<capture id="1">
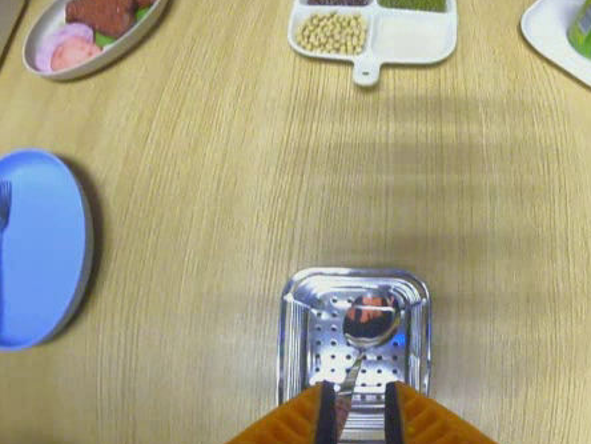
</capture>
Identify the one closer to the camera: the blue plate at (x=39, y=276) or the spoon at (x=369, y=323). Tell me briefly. The spoon, it seems.
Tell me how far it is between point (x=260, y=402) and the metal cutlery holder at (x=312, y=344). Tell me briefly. Looks like 6.8 cm.
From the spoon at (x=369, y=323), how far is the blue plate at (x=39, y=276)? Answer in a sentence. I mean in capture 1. They're about 30.7 cm apart.
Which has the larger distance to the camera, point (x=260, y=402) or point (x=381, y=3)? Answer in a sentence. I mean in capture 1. Point (x=381, y=3) is the farther one.
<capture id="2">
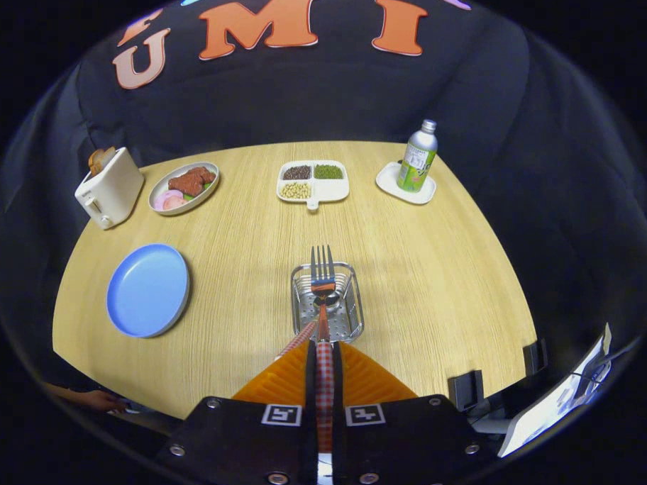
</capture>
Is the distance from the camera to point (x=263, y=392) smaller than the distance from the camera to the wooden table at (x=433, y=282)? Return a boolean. True
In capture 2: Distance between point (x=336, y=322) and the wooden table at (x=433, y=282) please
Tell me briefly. approx 18.6 cm
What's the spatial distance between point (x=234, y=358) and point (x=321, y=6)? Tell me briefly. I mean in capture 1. Around 37.5 cm, point to point.
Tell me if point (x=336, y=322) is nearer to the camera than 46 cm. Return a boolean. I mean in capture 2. True
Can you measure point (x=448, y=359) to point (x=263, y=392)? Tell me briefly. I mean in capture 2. About 32.6 cm.
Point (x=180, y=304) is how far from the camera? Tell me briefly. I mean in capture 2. Around 30.7 cm.
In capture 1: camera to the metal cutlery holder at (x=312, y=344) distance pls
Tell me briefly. Roughly 30.5 cm.
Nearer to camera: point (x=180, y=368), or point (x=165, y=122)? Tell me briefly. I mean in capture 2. point (x=180, y=368)
